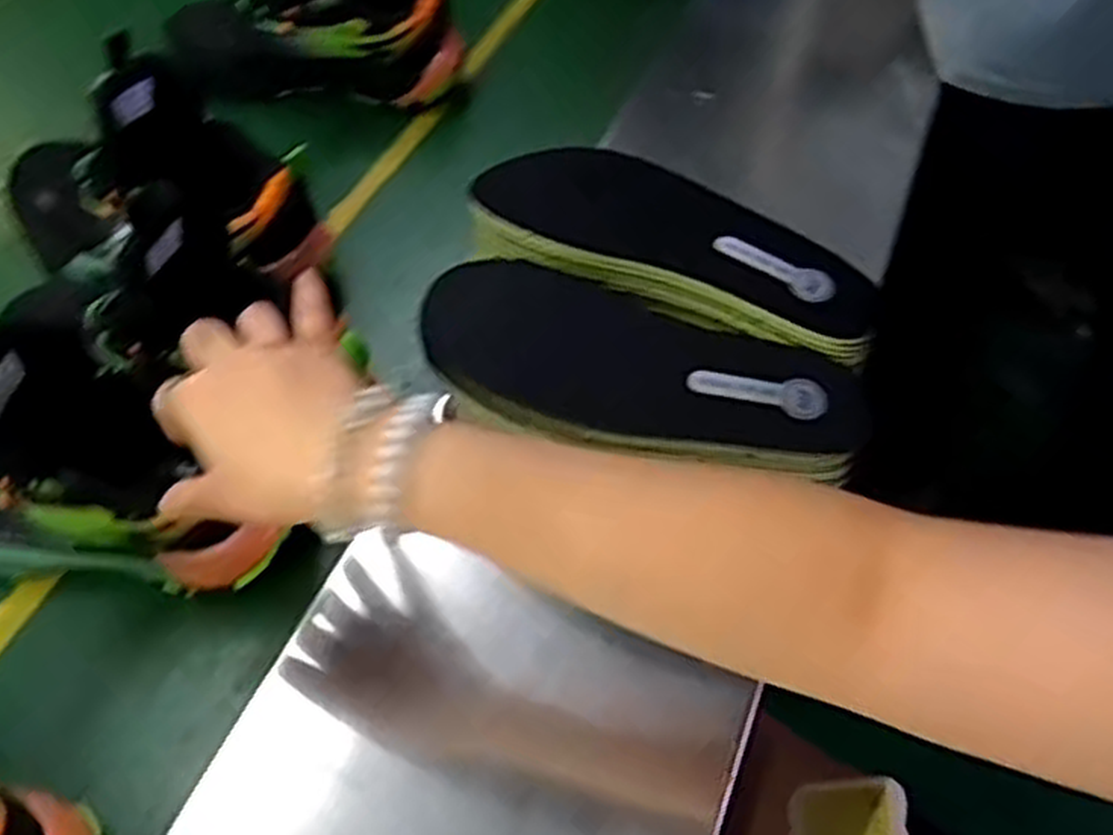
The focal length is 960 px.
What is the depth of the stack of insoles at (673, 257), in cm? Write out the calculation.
Edges: (477, 176), (877, 310)
Actual span ≈ 23.1 cm
Span in pixels = √((877 - 477)² + (310 - 176)²) = 422 px
Depth = focal length × actual span / span in pixels = 960 × 23.1 / 422 = 52.5 cm
